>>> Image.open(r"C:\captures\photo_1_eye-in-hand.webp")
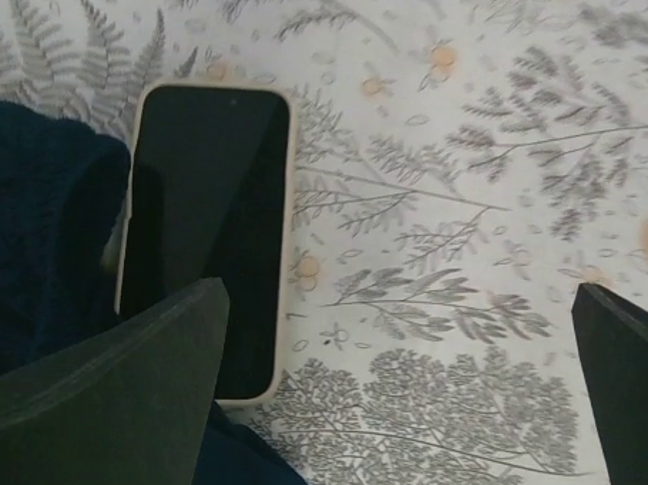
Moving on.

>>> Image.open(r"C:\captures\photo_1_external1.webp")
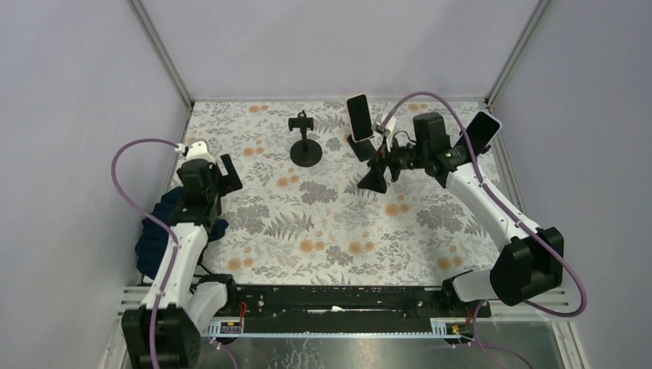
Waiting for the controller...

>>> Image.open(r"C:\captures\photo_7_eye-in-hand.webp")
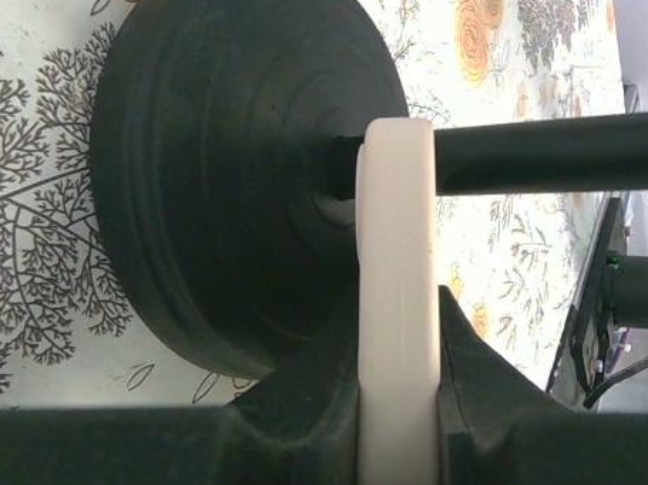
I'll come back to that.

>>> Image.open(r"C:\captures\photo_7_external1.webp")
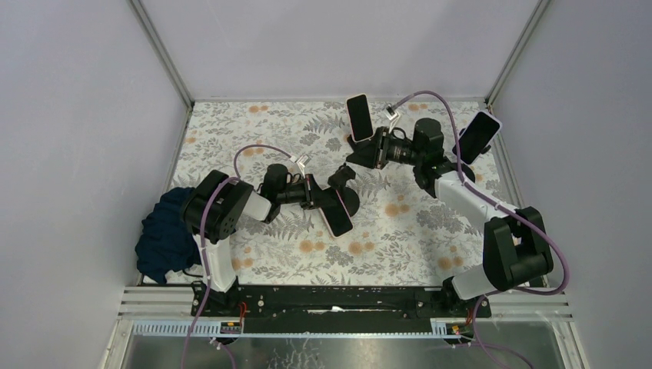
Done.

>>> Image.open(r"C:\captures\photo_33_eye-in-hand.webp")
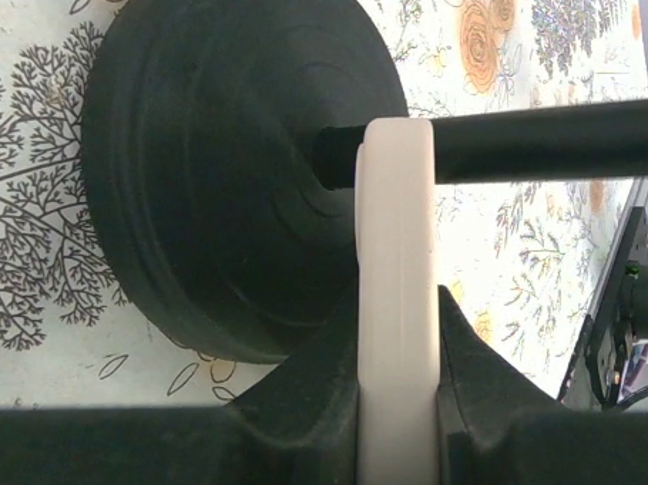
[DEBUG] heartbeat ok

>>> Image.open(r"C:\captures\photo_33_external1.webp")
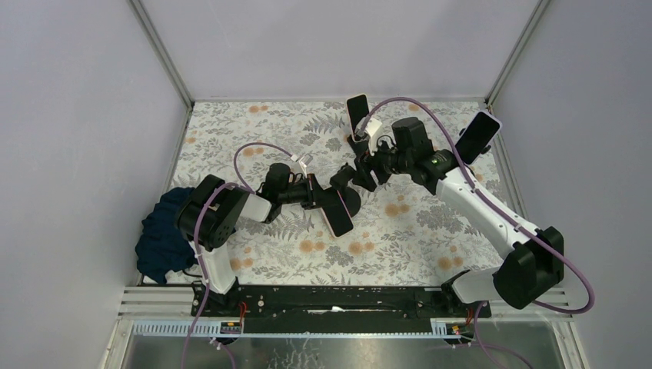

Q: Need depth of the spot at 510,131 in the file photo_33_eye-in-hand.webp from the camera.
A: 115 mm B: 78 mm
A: A
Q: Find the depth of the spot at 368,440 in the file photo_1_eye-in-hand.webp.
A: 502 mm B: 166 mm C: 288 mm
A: C
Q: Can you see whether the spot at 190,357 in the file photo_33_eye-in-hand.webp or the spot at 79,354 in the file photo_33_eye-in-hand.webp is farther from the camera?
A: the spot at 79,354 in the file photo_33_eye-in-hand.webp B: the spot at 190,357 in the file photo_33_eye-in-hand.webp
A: B
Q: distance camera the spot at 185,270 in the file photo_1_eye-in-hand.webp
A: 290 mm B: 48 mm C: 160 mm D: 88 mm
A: A
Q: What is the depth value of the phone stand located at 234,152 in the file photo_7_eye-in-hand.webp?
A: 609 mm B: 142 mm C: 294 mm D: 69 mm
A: B
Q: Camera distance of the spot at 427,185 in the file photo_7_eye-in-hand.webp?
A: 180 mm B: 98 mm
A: B
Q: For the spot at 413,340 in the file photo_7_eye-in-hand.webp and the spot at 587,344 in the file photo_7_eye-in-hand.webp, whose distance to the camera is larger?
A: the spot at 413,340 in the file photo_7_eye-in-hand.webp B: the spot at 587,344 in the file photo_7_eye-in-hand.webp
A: B
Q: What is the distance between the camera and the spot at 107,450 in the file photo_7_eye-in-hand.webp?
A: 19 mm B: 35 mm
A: B
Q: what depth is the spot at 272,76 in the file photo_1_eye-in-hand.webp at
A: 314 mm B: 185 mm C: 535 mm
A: A
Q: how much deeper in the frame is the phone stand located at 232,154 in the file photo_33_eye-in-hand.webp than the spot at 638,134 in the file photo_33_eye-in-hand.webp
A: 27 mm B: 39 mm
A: B
